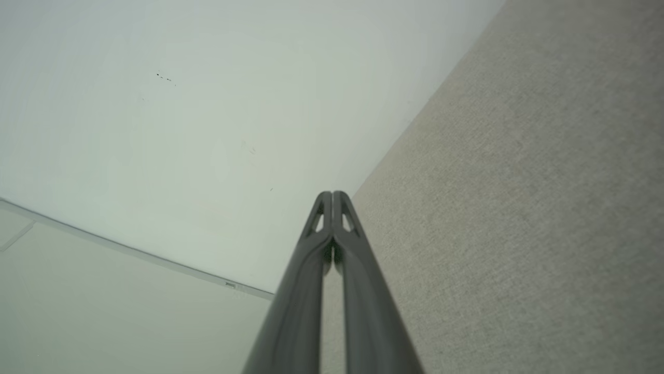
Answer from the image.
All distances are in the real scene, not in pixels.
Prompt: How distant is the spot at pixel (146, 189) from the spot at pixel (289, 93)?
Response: ~61.2 cm

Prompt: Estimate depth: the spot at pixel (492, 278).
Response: Its depth is about 17.6 cm.

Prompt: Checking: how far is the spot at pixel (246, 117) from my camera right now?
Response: I'd say 64.2 cm.

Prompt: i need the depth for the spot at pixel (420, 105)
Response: Estimated at 57.8 cm.

